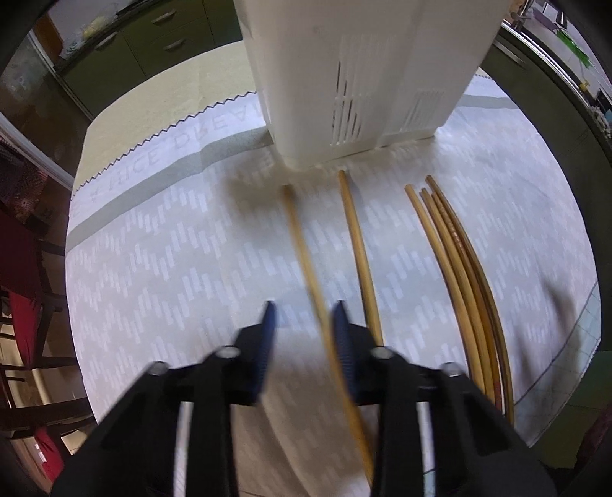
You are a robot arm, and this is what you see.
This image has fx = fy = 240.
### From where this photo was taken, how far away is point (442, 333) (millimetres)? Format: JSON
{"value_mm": 124}

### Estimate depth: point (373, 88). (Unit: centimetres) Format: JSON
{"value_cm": 9.5}

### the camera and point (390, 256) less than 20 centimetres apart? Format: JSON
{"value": true}

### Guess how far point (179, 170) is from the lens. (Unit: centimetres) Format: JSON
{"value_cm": 16.0}

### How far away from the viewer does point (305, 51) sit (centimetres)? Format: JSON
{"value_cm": 6.5}

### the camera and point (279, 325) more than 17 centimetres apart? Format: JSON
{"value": false}

